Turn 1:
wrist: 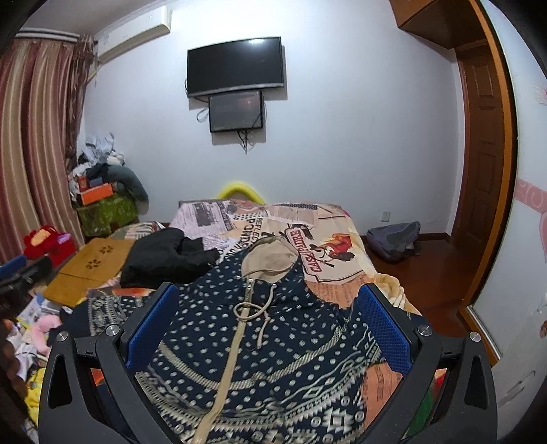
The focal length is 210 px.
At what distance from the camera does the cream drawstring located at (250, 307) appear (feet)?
1.3 feet.
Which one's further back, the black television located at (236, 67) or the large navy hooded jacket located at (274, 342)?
The black television.
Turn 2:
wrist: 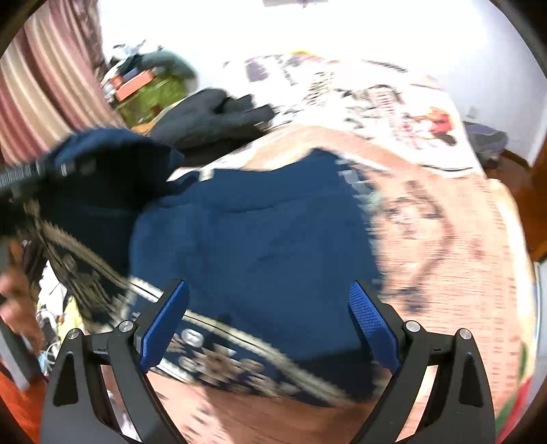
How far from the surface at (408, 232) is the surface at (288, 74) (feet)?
1.8 feet.
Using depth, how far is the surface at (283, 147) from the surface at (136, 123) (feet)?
5.2 feet.
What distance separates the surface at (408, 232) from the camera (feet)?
0.6 feet.
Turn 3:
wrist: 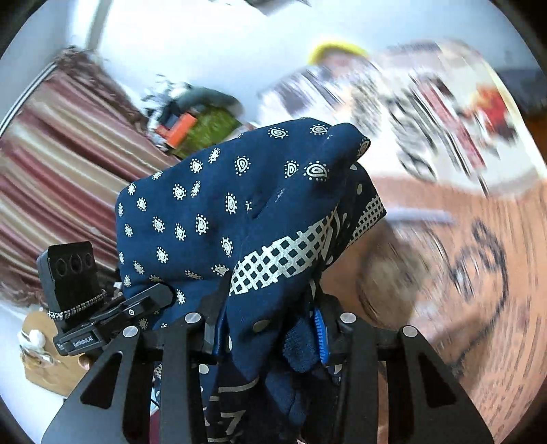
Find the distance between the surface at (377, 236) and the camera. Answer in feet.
0.8 feet.
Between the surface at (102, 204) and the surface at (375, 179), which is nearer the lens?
The surface at (375, 179).
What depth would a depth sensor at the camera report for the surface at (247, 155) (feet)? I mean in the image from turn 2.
1.0 feet.
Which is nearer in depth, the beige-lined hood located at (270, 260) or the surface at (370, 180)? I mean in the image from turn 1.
The beige-lined hood located at (270, 260).
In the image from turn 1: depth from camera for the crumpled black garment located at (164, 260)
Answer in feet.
1.6 feet.
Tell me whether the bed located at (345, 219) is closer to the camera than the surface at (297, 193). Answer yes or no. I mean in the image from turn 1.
Yes.
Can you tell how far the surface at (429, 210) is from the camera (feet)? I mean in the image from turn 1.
5.1 feet.
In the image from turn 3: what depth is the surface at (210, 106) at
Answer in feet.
4.7 feet.
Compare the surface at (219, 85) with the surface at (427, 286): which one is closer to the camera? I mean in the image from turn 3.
The surface at (427, 286).
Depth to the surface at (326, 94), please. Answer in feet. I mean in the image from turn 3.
1.6 feet.
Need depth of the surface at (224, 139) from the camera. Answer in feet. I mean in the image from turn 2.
1.0 feet.
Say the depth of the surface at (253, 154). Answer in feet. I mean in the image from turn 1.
4.9 feet.
